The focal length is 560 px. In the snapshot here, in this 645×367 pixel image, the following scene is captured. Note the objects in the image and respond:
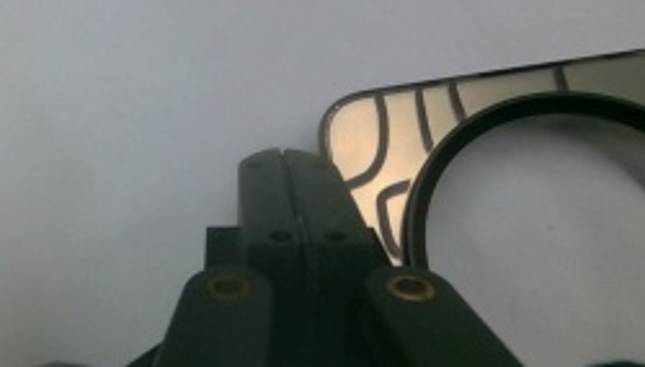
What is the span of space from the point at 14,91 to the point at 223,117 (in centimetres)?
5.3

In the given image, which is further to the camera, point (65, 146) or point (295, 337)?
point (65, 146)

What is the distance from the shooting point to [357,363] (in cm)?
7.6

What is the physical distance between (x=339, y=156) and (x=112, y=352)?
5.7 cm

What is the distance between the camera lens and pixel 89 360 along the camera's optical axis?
106mm

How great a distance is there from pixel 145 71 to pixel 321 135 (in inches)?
1.92

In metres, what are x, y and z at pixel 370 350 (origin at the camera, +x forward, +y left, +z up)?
(0.067, -0.005, -0.019)

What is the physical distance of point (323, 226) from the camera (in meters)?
0.077

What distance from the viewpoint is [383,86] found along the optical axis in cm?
12.1

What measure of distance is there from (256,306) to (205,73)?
74 millimetres

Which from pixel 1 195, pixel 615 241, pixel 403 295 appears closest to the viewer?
pixel 403 295

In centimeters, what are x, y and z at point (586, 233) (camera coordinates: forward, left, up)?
(9.3, -4.0, -0.8)

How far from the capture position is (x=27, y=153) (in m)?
0.120

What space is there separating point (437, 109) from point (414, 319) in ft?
0.158

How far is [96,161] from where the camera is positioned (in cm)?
11.9

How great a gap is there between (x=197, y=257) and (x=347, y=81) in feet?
0.160

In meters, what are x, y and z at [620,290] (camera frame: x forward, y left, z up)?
(0.091, -0.043, -0.016)

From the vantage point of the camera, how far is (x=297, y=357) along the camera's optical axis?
0.076 meters

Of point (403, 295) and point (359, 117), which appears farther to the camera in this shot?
point (359, 117)

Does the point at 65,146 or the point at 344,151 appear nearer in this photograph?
the point at 344,151

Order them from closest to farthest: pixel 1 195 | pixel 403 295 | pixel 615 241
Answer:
pixel 403 295 < pixel 615 241 < pixel 1 195

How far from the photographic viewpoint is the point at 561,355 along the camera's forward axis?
0.296ft

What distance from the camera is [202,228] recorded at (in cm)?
11.3
